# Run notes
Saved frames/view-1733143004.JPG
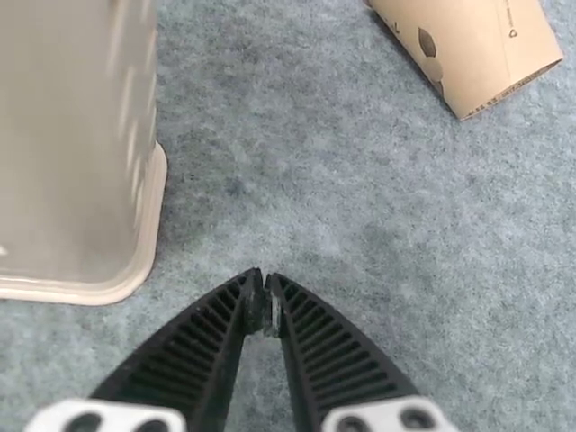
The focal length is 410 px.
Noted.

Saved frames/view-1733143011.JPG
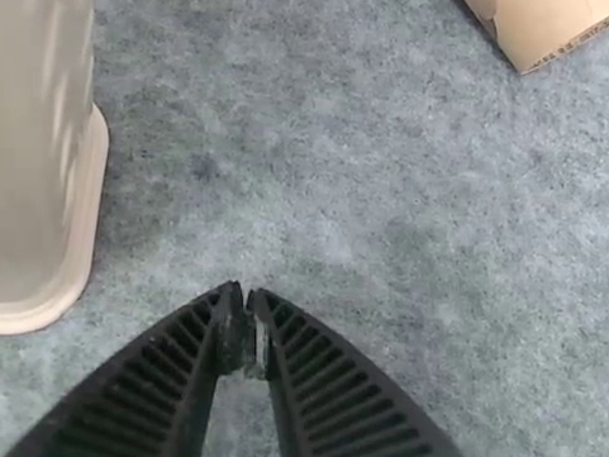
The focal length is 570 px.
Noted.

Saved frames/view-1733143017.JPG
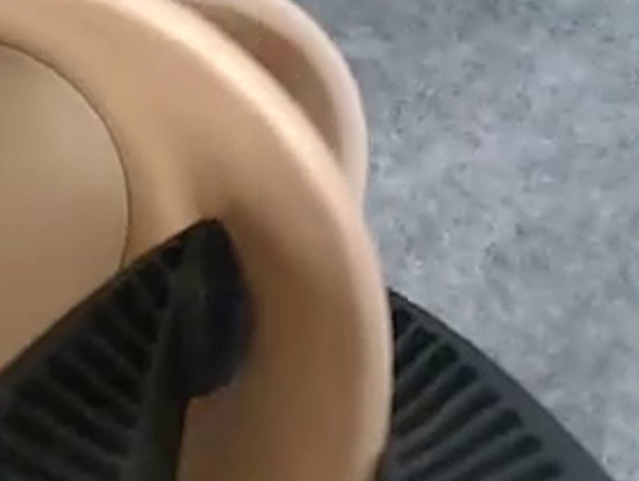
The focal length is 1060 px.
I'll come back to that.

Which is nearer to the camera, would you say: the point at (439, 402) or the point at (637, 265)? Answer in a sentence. Of the point at (439, 402) and the point at (637, 265), nearest the camera position is the point at (439, 402).
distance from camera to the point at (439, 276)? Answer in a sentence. The distance between the lens and the point at (439, 276) is 274 millimeters.
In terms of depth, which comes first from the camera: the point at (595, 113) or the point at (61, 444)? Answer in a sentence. Measured from the camera, the closer of the point at (595, 113) and the point at (61, 444) is the point at (61, 444).
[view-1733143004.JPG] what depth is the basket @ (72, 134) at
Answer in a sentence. As far as I can tell, the basket @ (72, 134) is 74 millimeters from the camera.
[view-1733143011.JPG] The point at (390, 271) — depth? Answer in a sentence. The point at (390, 271) appears at a camera distance of 186 millimeters.
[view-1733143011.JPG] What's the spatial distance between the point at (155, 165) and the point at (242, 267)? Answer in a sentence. The segment joining the point at (155, 165) and the point at (242, 267) has a length of 41 millimeters.
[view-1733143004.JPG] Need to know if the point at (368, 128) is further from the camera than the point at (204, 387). yes
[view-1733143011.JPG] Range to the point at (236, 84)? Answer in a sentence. From where the picture was taken, the point at (236, 84) is about 190 millimeters away.
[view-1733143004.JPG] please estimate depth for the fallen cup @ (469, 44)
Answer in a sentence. The camera sees the fallen cup @ (469, 44) at a depth of 193 millimeters.
